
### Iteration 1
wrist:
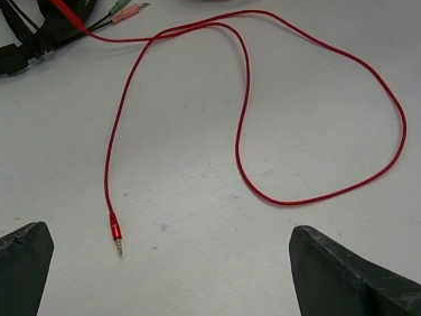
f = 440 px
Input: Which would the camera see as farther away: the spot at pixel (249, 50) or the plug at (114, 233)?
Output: My answer is the spot at pixel (249, 50).
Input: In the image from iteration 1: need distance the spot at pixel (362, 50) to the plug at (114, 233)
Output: I get 0.306 m.
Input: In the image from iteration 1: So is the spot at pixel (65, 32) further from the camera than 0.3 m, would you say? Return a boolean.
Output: True

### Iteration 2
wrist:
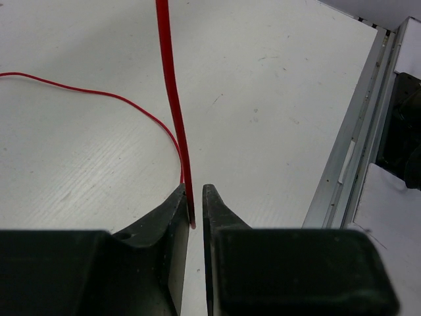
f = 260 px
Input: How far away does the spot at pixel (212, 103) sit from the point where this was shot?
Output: Estimated at 0.327 m.
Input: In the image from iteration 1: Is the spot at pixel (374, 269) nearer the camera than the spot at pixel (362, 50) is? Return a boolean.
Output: True

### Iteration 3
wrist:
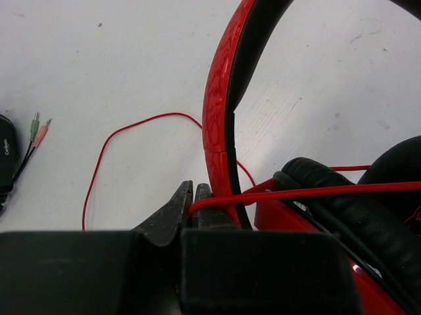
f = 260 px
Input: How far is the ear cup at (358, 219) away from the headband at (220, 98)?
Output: I'd say 0.069 m.

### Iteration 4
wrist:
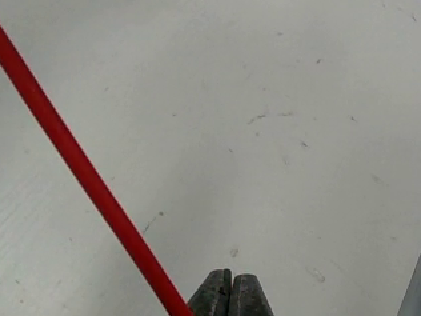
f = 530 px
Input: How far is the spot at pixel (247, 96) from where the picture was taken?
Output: The spot at pixel (247, 96) sits about 0.374 m away.
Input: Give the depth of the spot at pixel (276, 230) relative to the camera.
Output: About 0.320 m.
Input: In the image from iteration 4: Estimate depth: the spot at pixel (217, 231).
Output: Roughly 0.310 m.
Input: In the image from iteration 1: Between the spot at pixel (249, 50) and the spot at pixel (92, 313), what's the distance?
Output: Estimated: 0.294 m.
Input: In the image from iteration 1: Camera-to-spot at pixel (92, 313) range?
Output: About 0.327 m.
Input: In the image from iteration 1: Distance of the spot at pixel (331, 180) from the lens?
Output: It's about 0.387 m away.
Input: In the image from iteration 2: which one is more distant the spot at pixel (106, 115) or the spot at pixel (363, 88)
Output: Farther: the spot at pixel (363, 88)
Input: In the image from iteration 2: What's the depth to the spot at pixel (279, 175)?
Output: 0.291 m.
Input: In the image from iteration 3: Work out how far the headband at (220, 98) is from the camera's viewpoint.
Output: I'd estimate 0.103 m.
